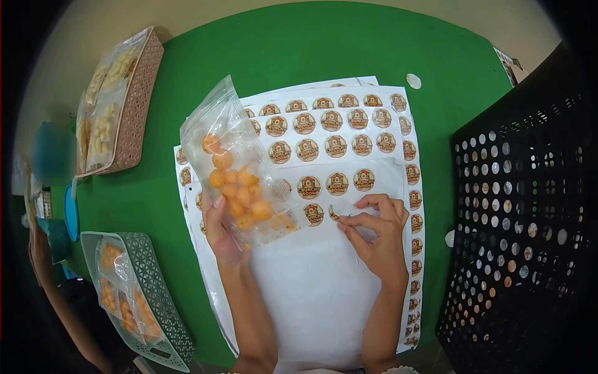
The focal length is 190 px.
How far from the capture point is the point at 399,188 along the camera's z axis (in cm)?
25.5

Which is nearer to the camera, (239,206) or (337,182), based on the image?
(239,206)

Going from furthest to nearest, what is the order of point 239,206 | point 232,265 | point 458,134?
point 458,134 > point 232,265 > point 239,206

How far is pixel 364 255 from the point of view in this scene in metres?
0.22

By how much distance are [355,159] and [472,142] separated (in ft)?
0.62

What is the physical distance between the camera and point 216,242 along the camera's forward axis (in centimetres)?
17.5

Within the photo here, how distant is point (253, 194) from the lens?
0.17 meters

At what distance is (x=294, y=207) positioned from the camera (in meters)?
0.26

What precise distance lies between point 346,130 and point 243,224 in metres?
0.19

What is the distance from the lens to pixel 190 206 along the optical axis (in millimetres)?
252

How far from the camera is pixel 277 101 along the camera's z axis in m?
0.26

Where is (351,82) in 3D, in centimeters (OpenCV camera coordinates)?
(7.5, -15.6, 26.8)

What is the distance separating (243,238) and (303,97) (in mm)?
208

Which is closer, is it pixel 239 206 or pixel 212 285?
pixel 239 206

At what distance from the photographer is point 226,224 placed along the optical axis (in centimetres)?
19.7

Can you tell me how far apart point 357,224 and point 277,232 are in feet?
0.35

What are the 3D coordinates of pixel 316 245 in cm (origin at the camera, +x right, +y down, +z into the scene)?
(1.8, 9.1, 25.7)

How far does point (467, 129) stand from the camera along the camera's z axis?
212 millimetres

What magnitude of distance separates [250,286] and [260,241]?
0.09 m

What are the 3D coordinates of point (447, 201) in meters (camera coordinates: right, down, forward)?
(0.247, 0.035, 0.261)

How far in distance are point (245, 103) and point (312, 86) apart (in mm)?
106

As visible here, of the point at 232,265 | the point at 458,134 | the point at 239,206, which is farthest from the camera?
the point at 458,134
